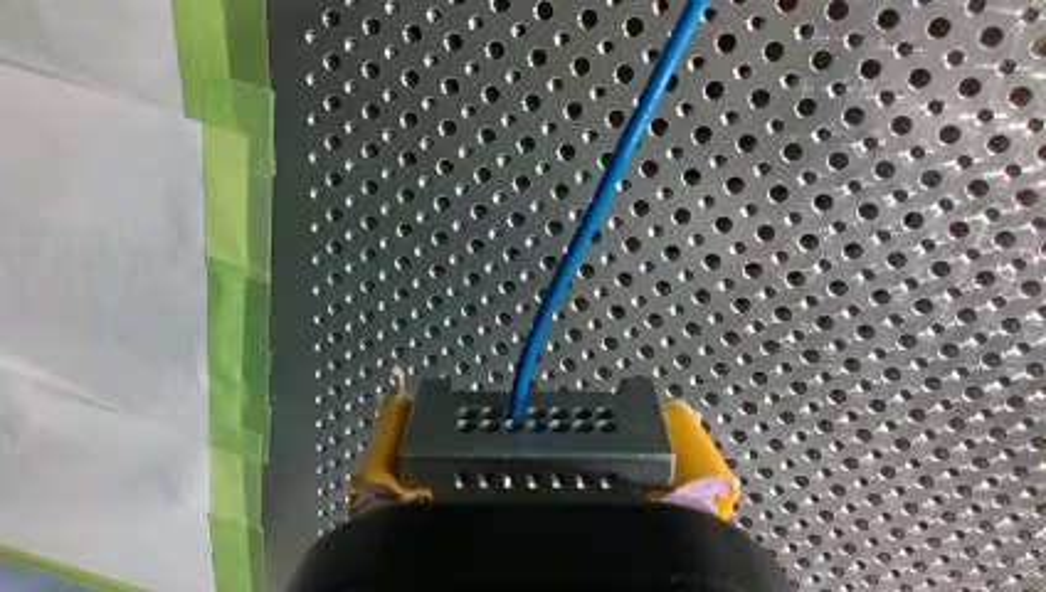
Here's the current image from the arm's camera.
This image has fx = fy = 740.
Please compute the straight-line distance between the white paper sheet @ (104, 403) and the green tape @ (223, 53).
29.3 cm or so.
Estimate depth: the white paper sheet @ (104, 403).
Maybe 53.3 cm.
